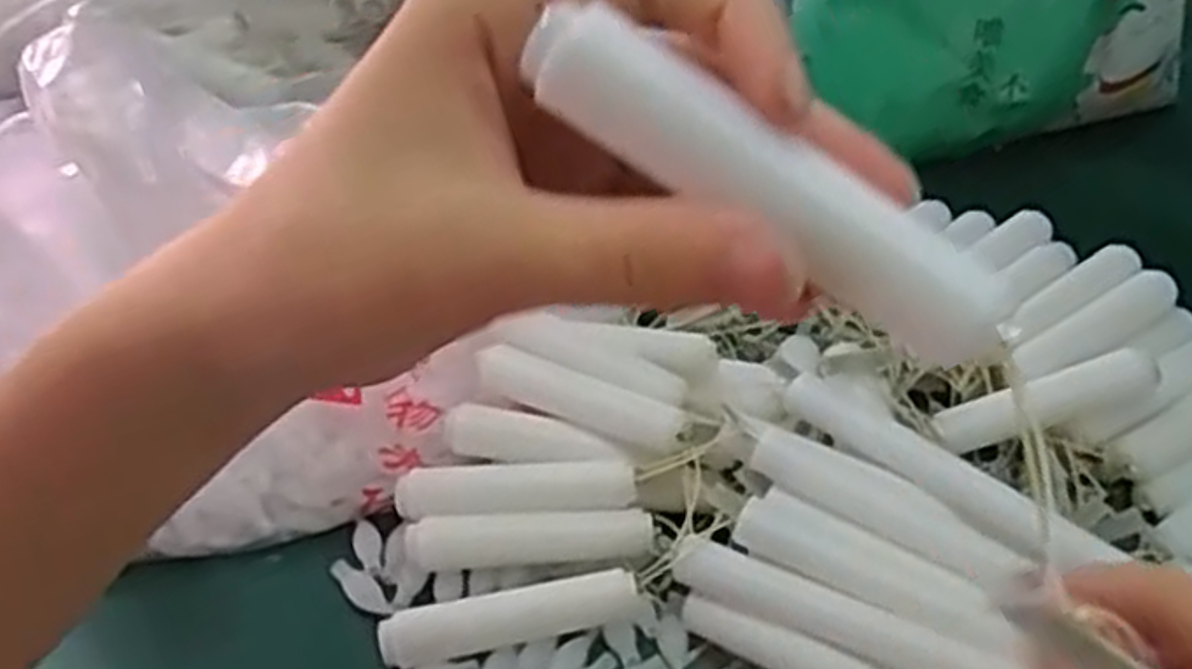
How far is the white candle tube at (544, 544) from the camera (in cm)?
43.5
